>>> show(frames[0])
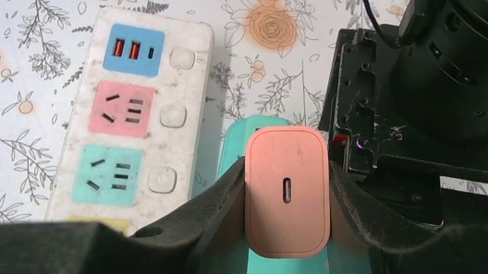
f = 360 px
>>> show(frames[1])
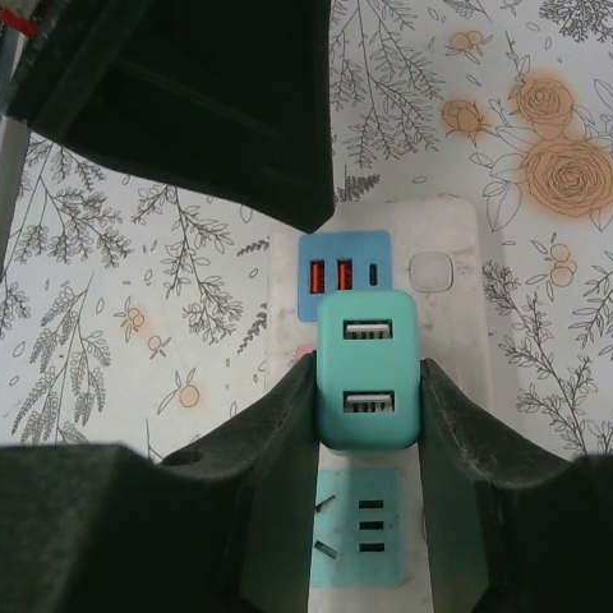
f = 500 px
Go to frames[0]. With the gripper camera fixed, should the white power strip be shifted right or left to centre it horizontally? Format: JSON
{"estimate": "right"}
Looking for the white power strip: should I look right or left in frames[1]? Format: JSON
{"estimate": "right"}
